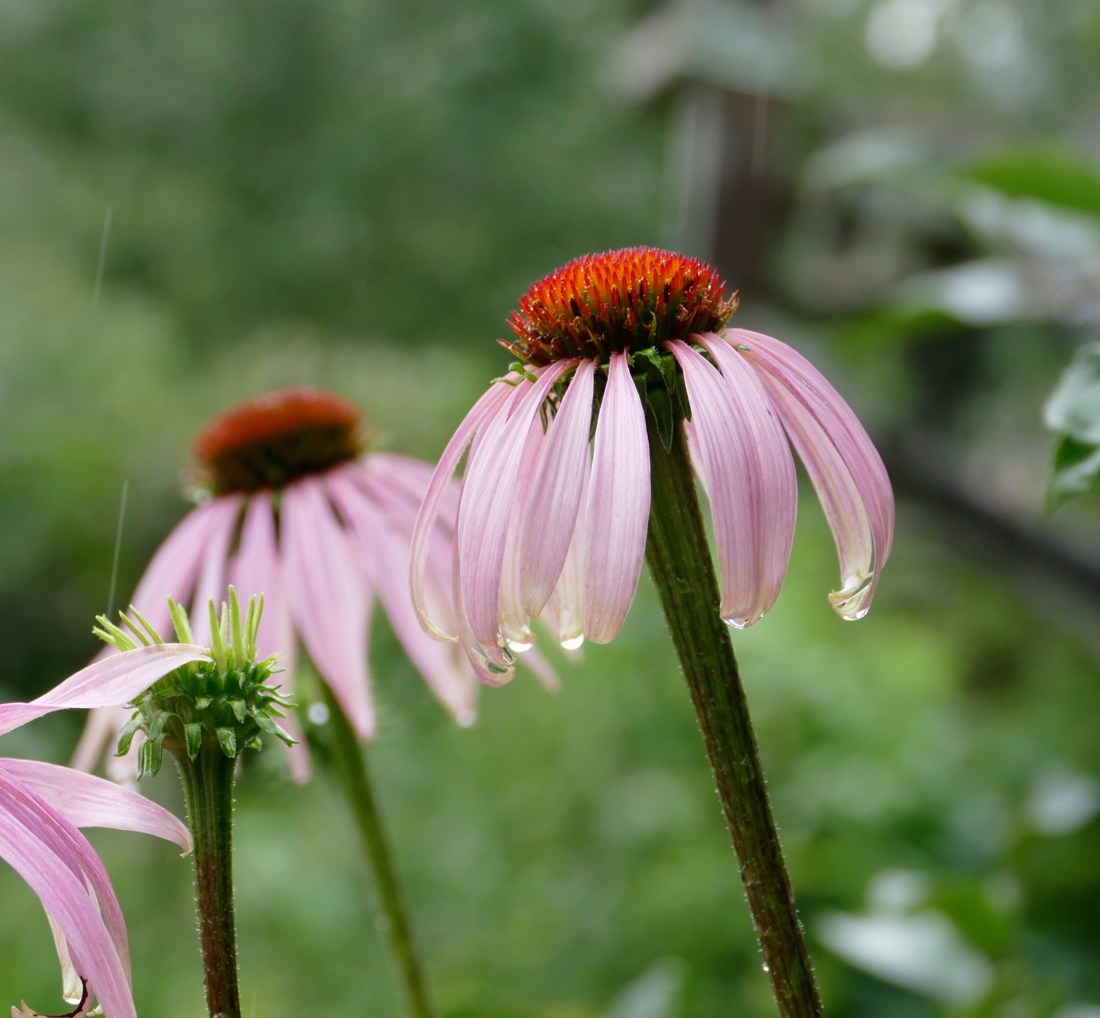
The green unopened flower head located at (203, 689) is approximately 0.02m in width.
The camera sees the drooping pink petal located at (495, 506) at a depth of 0.24m.
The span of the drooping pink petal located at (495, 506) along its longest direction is 0.04m.
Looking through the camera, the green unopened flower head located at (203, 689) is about 0.23m away.
